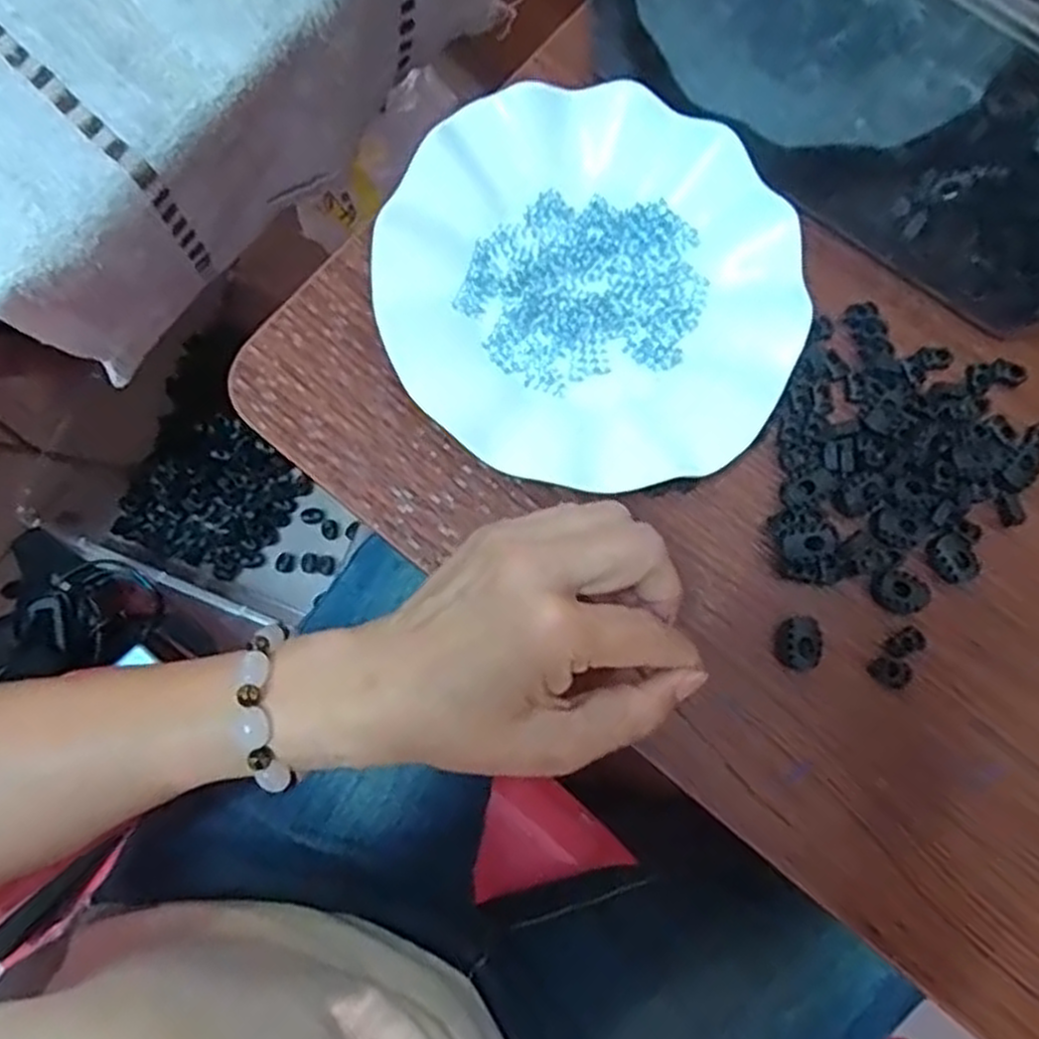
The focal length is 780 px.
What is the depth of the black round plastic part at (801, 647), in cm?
33.1
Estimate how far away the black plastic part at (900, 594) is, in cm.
33.6
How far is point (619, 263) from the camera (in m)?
0.332
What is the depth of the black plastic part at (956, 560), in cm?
34.2
